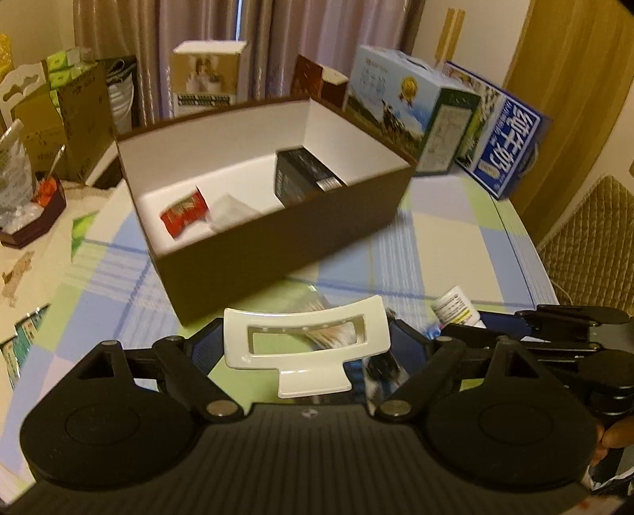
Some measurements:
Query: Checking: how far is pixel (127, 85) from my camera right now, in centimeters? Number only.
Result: 99.2
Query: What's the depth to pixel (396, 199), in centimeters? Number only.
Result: 39.5
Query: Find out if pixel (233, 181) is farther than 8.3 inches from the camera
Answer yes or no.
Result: Yes.
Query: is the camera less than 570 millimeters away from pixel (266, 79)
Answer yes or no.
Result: No.
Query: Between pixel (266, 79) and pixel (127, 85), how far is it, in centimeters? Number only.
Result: 69.1
